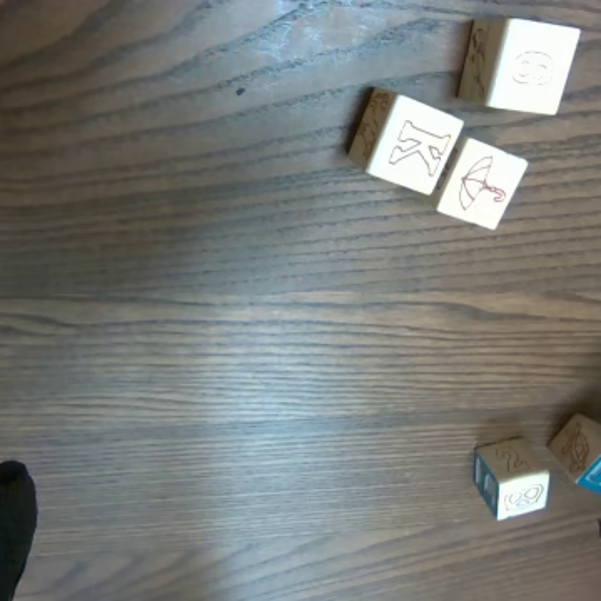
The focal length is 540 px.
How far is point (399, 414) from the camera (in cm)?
29.7
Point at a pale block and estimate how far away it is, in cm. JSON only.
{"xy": [406, 132], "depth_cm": 19.8}
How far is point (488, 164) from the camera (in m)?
0.210
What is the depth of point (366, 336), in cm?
27.0
